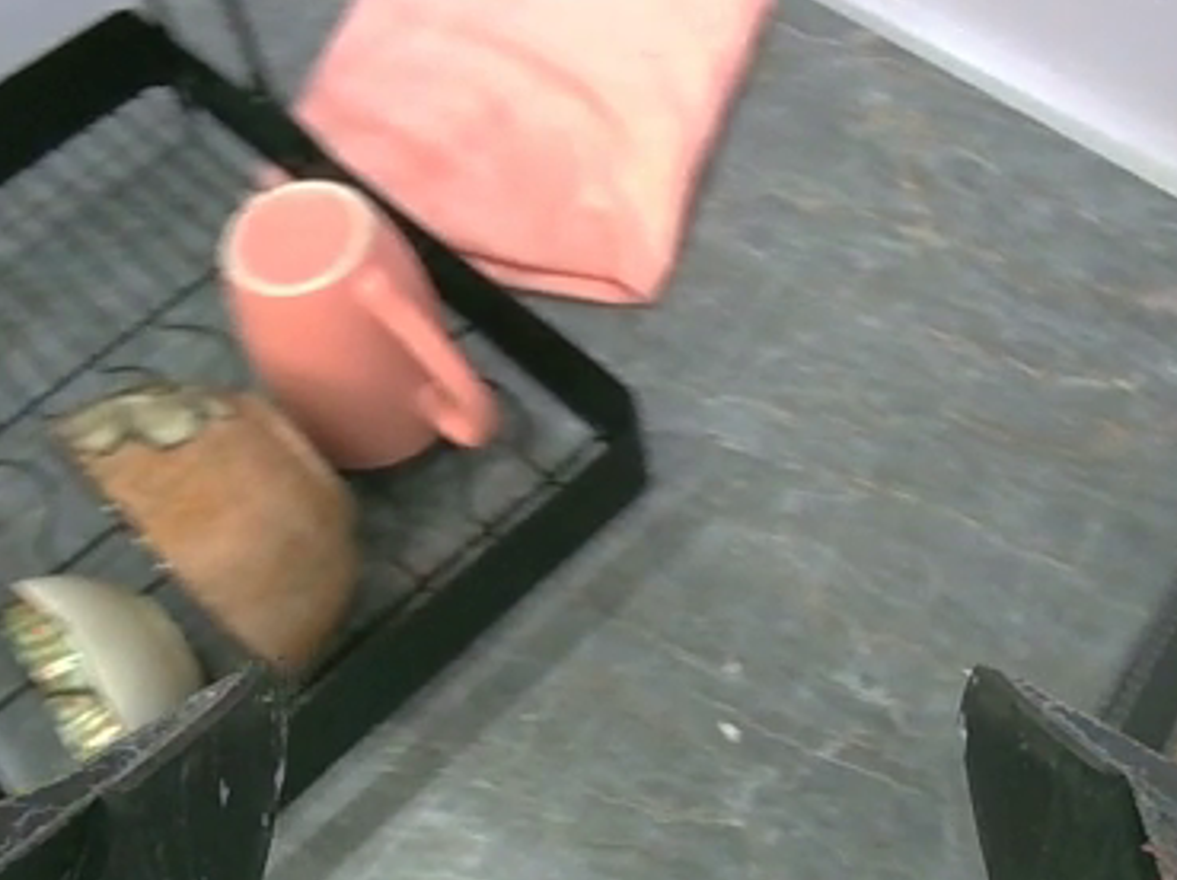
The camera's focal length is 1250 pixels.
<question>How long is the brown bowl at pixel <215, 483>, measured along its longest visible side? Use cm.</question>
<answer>10.8 cm</answer>
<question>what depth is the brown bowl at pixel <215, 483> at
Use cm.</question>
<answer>41.9 cm</answer>
